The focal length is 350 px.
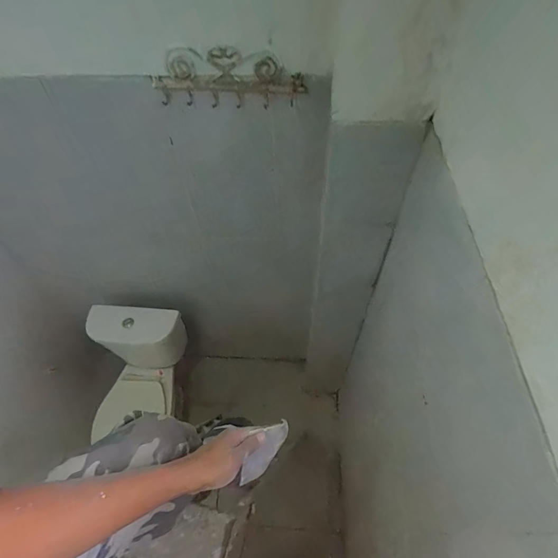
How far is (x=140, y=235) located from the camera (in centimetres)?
142.2

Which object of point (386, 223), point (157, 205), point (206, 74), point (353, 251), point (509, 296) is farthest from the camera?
point (157, 205)

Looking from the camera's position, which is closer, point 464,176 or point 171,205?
point 464,176

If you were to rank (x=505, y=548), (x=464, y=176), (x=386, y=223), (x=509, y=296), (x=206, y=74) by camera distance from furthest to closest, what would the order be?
(x=505, y=548)
(x=386, y=223)
(x=206, y=74)
(x=464, y=176)
(x=509, y=296)

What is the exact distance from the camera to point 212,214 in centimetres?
133.4

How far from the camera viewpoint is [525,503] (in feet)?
4.94

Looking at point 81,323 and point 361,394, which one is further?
point 361,394

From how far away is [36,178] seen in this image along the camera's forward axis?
3.630 ft

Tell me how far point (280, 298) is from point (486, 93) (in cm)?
134.6

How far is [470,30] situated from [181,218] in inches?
40.84

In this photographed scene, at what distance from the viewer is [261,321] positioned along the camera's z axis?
2014mm

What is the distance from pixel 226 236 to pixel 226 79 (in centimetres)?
67.1

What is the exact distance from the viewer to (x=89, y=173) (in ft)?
3.81

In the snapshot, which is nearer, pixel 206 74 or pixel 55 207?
pixel 206 74

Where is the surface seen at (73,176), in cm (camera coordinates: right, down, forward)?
(-67.9, -33.9, 115.6)

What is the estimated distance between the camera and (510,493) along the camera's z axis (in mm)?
1540

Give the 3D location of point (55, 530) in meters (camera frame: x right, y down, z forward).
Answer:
(-0.230, 0.259, 0.361)

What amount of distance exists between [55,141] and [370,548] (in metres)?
2.13

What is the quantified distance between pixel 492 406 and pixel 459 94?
150.6 centimetres

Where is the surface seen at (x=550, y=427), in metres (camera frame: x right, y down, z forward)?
(0.284, 0.155, 0.366)

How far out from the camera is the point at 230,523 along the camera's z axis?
2.077 feet

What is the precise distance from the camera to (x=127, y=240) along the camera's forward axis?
142.9cm

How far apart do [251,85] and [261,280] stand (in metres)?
1.00
